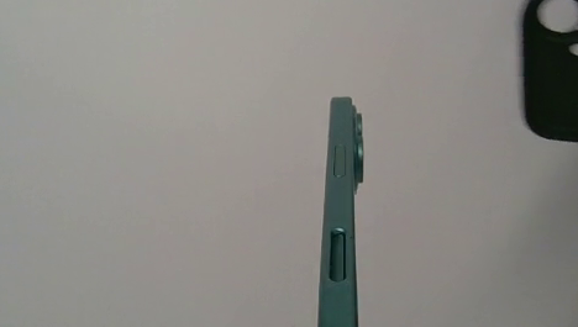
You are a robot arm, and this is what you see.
> Guess how far the spot at 298,163 is from the lens. Give it in mm.
The depth of the spot at 298,163 is 487 mm.
> From the camera's point of view, is the spot at 25,24 more than 700 mm away? Write 1 for yes and 0 for no.
0
> How long would a straight line from the spot at 298,163 to the spot at 313,326 be in mm?
Straight-line distance, the spot at 298,163 to the spot at 313,326: 163 mm.
> Tell me the distance from the viewpoint to the spot at 435,264. Give it in mm.
The estimated depth of the spot at 435,264 from the camera is 499 mm.
> In three-dimensional space, how far apart are the spot at 136,1 and the spot at 25,24 in mm?
Measured in 3D, the distance from the spot at 136,1 to the spot at 25,24 is 95 mm.
> Find out if the spot at 313,326 is farther than 200 mm from the camera
Write 1 for yes and 0 for no.
1
> Quick one: depth of the spot at 503,179 in mm?
Along the camera's viewing axis, the spot at 503,179 is 479 mm out.
